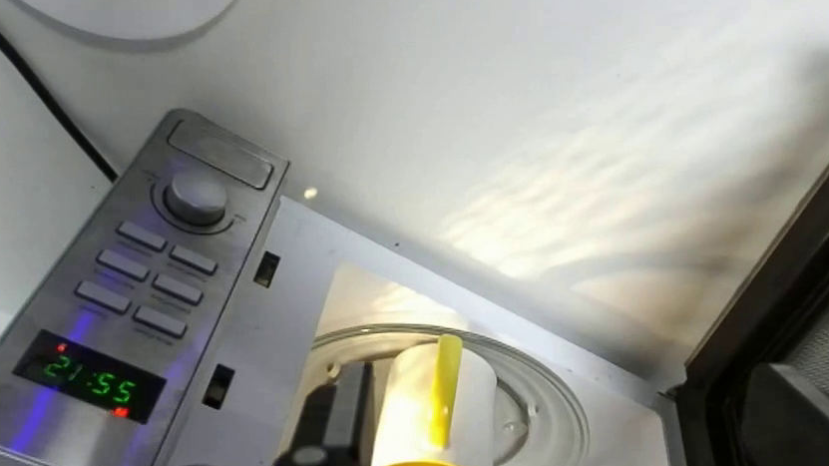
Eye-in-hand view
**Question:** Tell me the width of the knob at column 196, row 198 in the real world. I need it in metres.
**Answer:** Looks like 0.032 m.

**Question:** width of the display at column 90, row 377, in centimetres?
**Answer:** It's about 2.3 cm across.

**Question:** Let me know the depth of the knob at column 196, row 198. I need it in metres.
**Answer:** Somewhere near 0.363 m.

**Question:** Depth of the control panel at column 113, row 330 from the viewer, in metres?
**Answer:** About 0.306 m.

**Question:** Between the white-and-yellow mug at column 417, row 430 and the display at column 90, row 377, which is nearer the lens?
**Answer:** The display.

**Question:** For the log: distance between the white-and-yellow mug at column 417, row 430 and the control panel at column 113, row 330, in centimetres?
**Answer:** The distance is about 19.9 cm.

